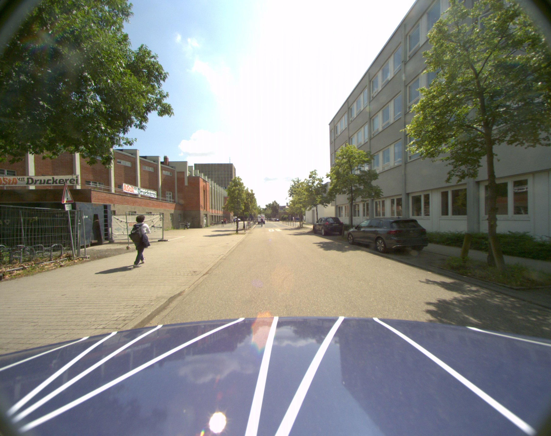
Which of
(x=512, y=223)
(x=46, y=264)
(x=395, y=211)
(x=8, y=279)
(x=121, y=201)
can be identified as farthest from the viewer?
(x=121, y=201)

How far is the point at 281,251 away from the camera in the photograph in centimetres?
953

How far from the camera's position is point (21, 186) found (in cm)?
1538

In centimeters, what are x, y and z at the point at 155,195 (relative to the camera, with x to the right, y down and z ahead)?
(-1589, -320, 2544)

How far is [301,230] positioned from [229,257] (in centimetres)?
1646

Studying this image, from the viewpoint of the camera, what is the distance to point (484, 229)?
9431 millimetres

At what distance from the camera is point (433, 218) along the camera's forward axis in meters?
12.3

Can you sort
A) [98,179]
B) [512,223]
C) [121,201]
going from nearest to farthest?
[512,223] → [121,201] → [98,179]

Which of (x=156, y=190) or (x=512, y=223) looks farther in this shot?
(x=156, y=190)

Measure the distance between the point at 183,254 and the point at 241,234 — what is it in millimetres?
11123

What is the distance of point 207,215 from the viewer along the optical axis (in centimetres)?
3784

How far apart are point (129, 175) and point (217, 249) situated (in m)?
23.8

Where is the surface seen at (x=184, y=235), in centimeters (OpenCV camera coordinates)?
(-957, 157, 2011)

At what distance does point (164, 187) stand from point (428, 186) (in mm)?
33686

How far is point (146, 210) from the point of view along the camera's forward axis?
22797 millimetres

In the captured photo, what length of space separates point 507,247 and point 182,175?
3706cm

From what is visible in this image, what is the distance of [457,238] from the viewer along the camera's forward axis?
8642mm

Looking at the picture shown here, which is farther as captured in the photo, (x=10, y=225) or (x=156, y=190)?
(x=156, y=190)

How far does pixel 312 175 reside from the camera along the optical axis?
20392 mm

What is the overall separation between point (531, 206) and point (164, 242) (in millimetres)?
19469

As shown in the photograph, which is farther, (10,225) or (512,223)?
(10,225)

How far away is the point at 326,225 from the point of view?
625 inches

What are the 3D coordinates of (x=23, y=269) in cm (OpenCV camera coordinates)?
(-766, 148, 585)
